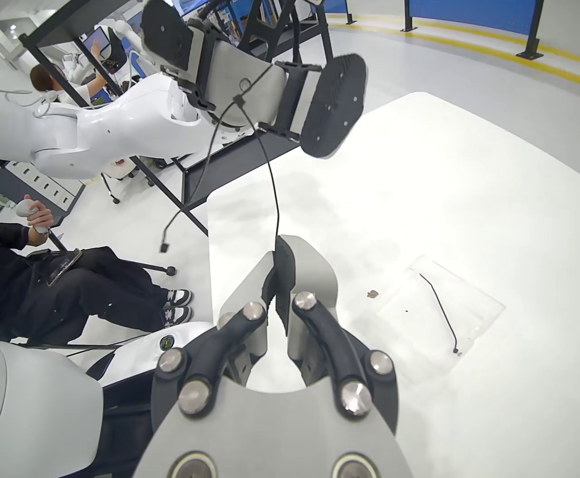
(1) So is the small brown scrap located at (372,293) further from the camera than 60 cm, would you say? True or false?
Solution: False
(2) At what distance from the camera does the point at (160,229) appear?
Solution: 151.6 cm
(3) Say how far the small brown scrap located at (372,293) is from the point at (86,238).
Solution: 228.9 cm
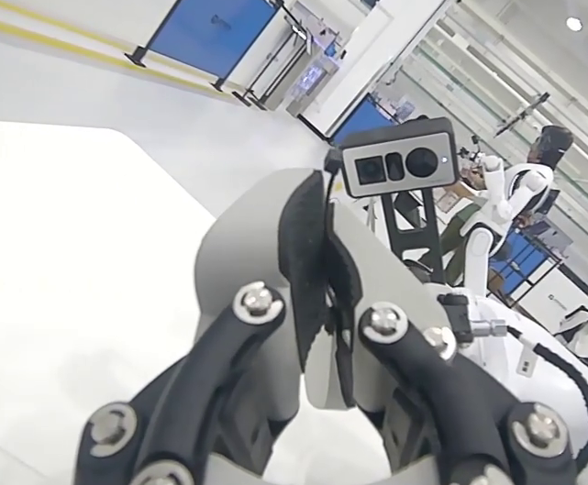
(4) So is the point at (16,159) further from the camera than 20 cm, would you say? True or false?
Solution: True
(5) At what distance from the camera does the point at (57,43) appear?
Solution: 265.0 cm
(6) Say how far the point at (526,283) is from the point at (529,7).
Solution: 328.2 cm
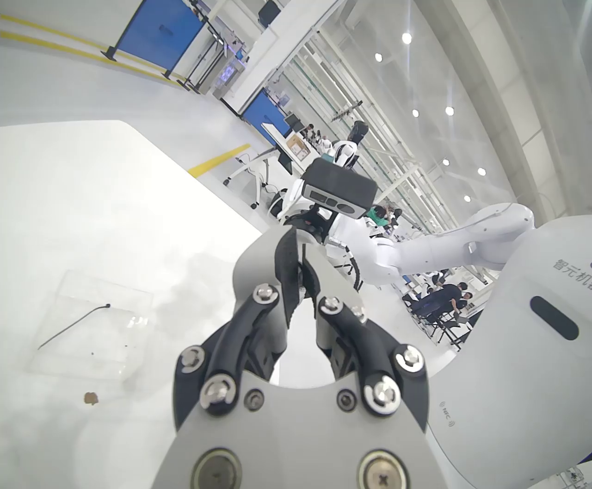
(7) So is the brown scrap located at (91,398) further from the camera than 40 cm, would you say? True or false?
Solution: False
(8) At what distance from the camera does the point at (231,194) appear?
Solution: 250.8 cm
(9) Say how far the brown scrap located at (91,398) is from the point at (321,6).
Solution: 562.4 cm
